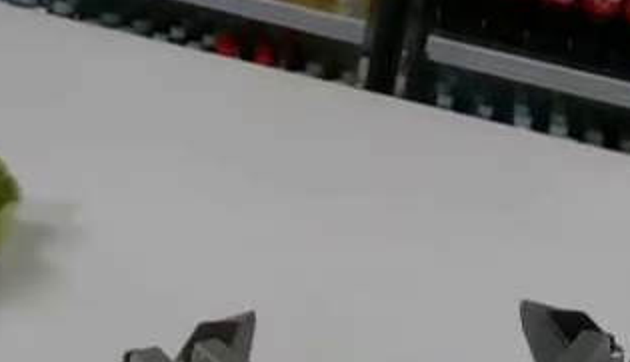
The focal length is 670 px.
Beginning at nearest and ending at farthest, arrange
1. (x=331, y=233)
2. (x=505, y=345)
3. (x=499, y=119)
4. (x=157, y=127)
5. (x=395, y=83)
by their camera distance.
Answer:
(x=505, y=345), (x=331, y=233), (x=157, y=127), (x=395, y=83), (x=499, y=119)

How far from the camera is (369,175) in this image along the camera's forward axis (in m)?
0.495

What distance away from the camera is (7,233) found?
1.227ft

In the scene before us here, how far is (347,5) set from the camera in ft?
3.630

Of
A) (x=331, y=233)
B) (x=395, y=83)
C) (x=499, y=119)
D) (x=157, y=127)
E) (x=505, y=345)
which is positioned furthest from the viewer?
(x=499, y=119)

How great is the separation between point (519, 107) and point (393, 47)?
0.339 m

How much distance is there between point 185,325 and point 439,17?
84.6 centimetres

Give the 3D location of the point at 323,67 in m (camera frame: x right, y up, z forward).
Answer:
(0.019, 0.223, 1.304)

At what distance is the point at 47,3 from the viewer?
1.352 meters

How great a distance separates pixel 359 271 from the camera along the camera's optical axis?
39.3 cm

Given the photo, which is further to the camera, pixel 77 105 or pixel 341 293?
pixel 77 105

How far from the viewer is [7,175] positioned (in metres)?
0.360

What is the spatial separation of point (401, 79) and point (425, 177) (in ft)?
1.836

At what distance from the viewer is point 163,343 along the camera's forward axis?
32.2 centimetres

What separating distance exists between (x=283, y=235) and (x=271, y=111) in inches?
7.04

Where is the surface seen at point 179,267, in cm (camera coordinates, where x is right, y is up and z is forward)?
(-7.4, -4.7, 37.3)

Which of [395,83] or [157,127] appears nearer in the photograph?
[157,127]

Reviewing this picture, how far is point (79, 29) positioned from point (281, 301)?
42.9 centimetres

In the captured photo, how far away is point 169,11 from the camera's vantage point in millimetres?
1421

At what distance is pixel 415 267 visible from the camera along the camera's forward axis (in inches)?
15.82

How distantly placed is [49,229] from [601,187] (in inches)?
16.29

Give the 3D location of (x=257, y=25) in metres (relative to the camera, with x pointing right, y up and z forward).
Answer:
(-0.112, 0.310, 1.335)

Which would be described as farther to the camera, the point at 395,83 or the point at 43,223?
the point at 395,83
